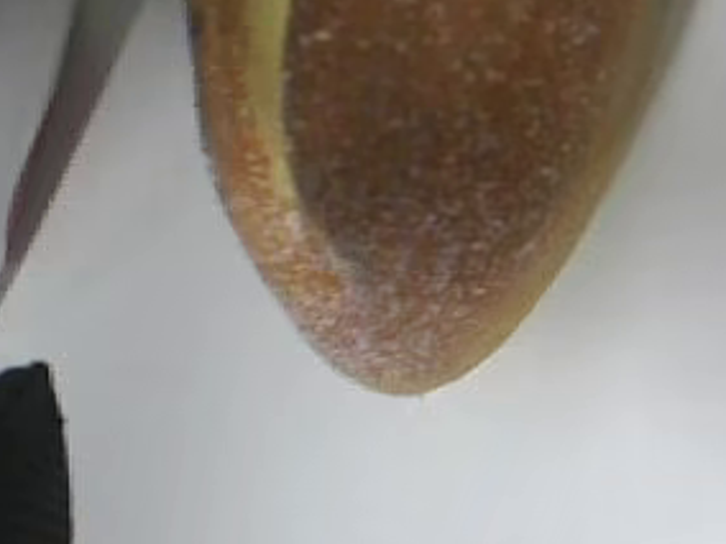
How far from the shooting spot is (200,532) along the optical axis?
24.7 centimetres

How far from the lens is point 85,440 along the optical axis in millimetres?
257

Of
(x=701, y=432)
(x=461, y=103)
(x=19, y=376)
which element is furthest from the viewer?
(x=701, y=432)

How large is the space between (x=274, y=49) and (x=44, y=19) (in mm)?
67

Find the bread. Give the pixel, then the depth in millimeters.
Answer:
[453, 24], 151 millimeters

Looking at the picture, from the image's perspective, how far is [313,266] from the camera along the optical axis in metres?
0.177

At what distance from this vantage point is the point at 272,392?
23.8 centimetres

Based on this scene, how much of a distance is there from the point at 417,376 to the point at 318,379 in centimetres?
5.2

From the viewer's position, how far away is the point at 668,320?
205 mm

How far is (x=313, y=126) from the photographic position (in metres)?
0.163

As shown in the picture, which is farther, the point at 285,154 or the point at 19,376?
the point at 285,154

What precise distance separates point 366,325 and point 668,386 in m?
0.058

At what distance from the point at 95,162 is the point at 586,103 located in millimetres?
124

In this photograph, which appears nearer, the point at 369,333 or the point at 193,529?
the point at 369,333

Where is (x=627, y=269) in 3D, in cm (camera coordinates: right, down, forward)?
(4.4, 0.0, 20.7)

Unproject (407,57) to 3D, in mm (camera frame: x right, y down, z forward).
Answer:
(5, -27, 154)

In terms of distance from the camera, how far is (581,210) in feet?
0.586

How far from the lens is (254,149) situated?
171 millimetres
